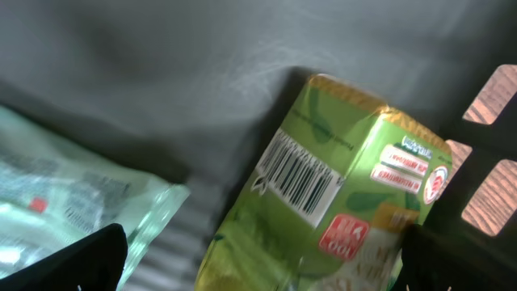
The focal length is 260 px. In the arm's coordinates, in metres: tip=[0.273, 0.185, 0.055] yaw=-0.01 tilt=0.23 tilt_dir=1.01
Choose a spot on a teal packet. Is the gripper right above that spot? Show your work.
Teal packet: pixel (70, 193)
Spot straight below the gripper: (256, 238)
Gap right in the image: about -0.070 m
Gap up in the image: about 0.013 m
Image right, in the arm's axes = (cos(yaw), sin(yaw)) = (cos(-0.01), sin(-0.01)) = (1.000, -0.010)
Image up, in the arm's axes = (-sin(yaw), cos(yaw)) = (0.010, 1.000)
Move = gap right * image right + gap up * image up = -0.070 * (1.000, -0.010) + 0.013 * (0.010, 1.000) = (-0.070, 0.014) m
Target = tip + move = (0.273, 0.185) + (-0.070, 0.014) = (0.203, 0.199) m
Length of the move = sqrt((-0.070)^2 + 0.014^2) = 0.071 m
Lined up (within 0.02 m)? 0.071 >= 0.02, so no
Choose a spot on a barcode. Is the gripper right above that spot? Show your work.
Barcode: pixel (304, 182)
Spot straight below the gripper: (256, 238)
Gap right in the image: about 0.014 m
Gap up in the image: about 0.025 m
Image right, in the arm's axes = (cos(yaw), sin(yaw)) = (cos(-0.01), sin(-0.01)) = (1.000, -0.010)
Image up, in the arm's axes = (-sin(yaw), cos(yaw)) = (0.010, 1.000)
Move = gap right * image right + gap up * image up = 0.014 * (1.000, -0.010) + 0.025 * (0.010, 1.000) = (0.014, 0.025) m
Target = tip + move = (0.273, 0.185) + (0.014, 0.025) = (0.287, 0.210) m
Length of the move = sqrt(0.014^2 + 0.025^2) = 0.029 m
Lined up (within 0.02 m)? 0.029 >= 0.02, so no
